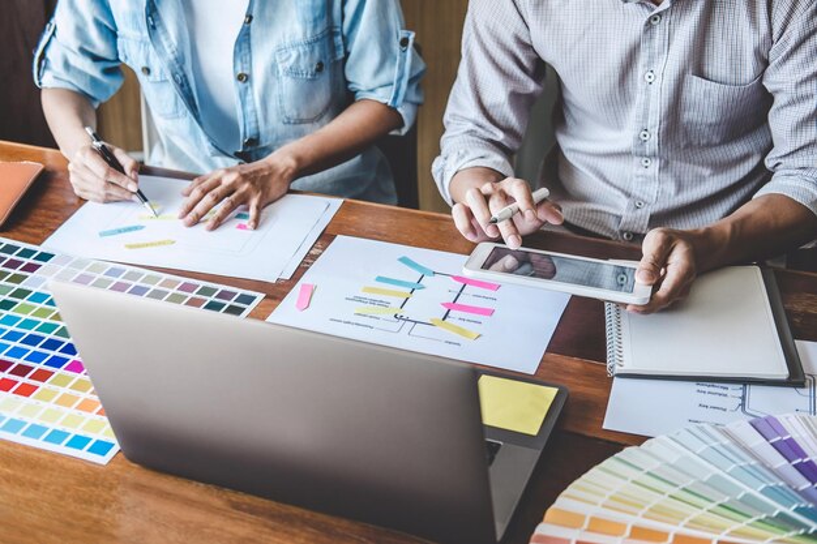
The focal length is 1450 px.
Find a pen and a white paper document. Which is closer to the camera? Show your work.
Pen: at (116, 166), depth ≈ 173.2 cm
White paper document: at (422, 304), depth ≈ 148.7 cm
Compare the depths: 148.7 < 173.2
Closer to the camera: white paper document
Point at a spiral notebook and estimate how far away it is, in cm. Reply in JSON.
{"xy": [710, 334], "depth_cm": 141.8}
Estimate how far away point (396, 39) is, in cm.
187.5
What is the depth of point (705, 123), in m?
1.734
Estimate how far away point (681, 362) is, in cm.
138.3
